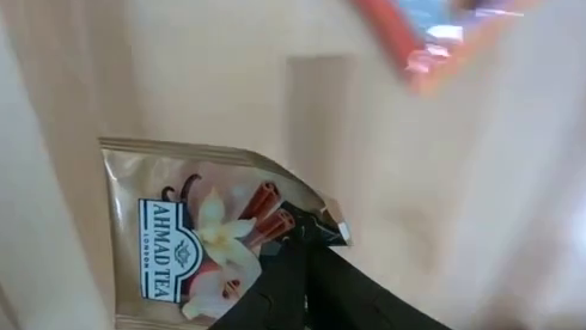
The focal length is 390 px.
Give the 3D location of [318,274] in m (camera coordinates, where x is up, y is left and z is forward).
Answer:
(-0.024, -0.005, 0.084)

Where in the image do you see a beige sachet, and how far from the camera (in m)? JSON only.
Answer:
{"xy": [196, 238], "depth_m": 0.105}

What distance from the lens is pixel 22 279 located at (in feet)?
0.554

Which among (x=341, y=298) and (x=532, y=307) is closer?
(x=341, y=298)

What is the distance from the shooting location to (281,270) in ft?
0.273

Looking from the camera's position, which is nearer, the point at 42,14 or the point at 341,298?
the point at 341,298

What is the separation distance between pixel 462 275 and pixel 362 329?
0.200 m

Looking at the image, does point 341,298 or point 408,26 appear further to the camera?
point 408,26

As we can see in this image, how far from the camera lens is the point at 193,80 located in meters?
0.142

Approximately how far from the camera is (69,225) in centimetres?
16.0

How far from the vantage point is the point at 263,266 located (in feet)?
0.343

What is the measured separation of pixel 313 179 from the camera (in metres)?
0.177

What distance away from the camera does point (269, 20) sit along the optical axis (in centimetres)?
13.8

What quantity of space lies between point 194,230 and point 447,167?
13.3 centimetres

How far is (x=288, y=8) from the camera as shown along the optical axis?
0.138 meters

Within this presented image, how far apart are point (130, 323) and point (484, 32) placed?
0.543 ft

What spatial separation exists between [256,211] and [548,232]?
20.5 centimetres

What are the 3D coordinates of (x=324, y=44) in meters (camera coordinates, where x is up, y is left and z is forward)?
(0.044, -0.011, 0.147)
